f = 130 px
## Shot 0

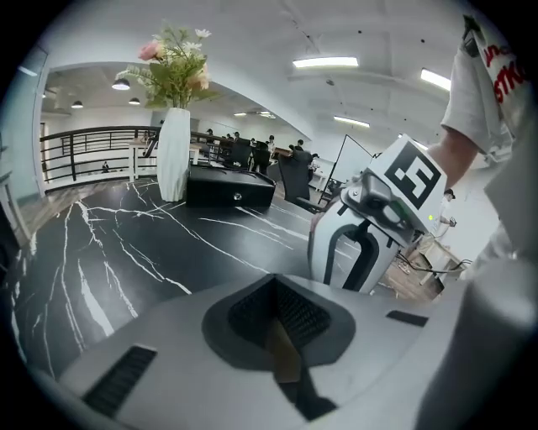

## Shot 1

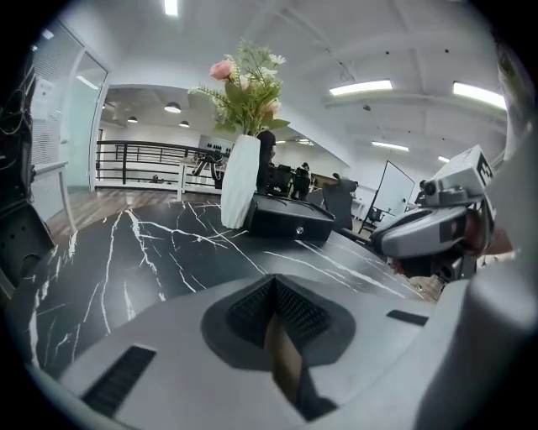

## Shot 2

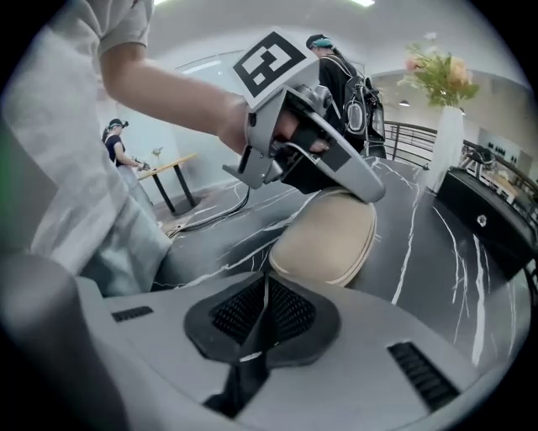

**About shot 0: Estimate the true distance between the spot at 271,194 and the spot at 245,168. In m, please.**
Measured in 3D, the distance from the spot at 271,194 to the spot at 245,168 is 2.916 m.

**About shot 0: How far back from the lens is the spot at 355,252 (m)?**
In camera coordinates, the spot at 355,252 has a depth of 0.303 m.

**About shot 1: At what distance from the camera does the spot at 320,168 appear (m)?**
Along the camera's viewing axis, the spot at 320,168 is 5.147 m out.

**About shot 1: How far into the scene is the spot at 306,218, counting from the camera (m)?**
The range from the camera to the spot at 306,218 is 0.311 m.

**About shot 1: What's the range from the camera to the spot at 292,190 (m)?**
The spot at 292,190 lies at roughly 3.121 m from the camera.

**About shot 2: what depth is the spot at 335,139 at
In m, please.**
The spot at 335,139 lies at roughly 0.102 m from the camera.

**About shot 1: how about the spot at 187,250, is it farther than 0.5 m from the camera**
no

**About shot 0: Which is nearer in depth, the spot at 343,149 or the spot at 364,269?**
In the comparison between the spot at 343,149 and the spot at 364,269, the closer to the camera is the spot at 364,269.

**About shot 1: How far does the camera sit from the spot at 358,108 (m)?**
The distance from the camera to the spot at 358,108 is 2.575 m.

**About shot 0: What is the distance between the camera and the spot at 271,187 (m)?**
Relative to the camera, the spot at 271,187 sits at a depth of 0.376 m.

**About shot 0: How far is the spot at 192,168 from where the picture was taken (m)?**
Relative to the camera, the spot at 192,168 sits at a depth of 0.312 m.

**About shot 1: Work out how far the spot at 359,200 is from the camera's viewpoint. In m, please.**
From the lens, the spot at 359,200 is about 4.583 m away.

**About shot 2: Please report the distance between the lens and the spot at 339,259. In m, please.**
From the lens, the spot at 339,259 is about 0.106 m away.

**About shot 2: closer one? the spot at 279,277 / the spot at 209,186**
Comparing how far the spot at 279,277 and the spot at 209,186 are from the camera, the nearer is the spot at 279,277.

